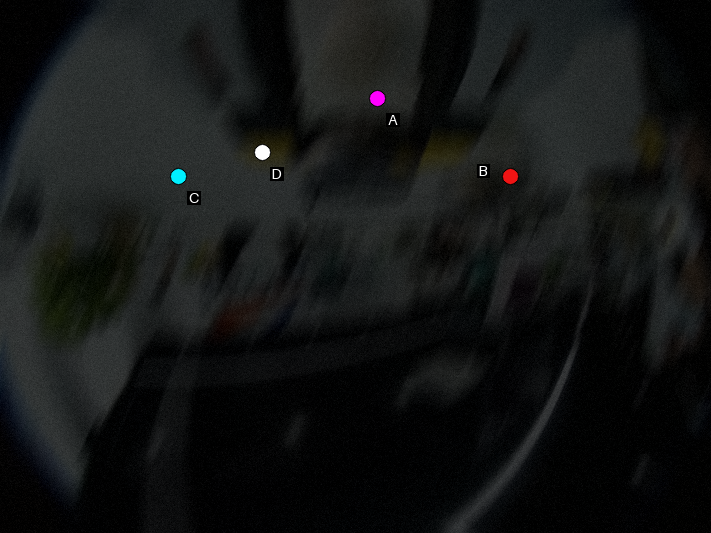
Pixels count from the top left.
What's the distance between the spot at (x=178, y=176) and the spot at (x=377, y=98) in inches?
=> 15.7
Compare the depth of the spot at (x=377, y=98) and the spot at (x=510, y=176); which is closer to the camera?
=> spot at (x=377, y=98)
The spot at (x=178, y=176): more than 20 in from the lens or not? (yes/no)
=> No
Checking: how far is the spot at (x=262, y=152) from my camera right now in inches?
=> 3.3
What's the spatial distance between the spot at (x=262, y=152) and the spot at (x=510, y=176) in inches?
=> 8.0
